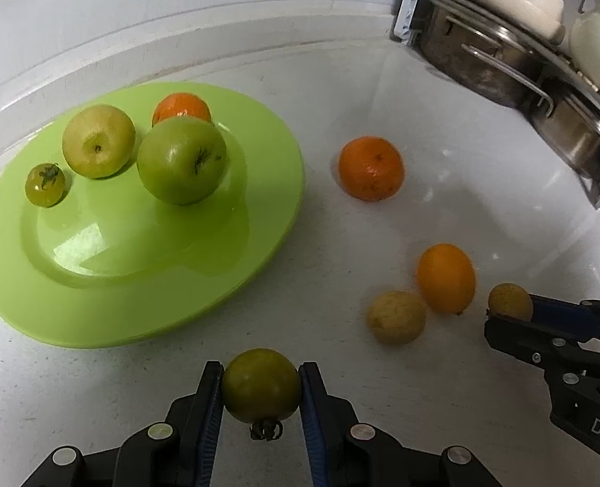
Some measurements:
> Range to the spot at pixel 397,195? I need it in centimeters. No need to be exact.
roughly 22 centimeters
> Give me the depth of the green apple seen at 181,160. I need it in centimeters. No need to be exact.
roughly 15 centimeters
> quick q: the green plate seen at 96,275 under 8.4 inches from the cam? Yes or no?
yes
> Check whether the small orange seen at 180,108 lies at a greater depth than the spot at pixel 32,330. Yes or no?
yes
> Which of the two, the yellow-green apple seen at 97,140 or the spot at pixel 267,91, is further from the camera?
the spot at pixel 267,91
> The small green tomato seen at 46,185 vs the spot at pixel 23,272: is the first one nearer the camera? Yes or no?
no
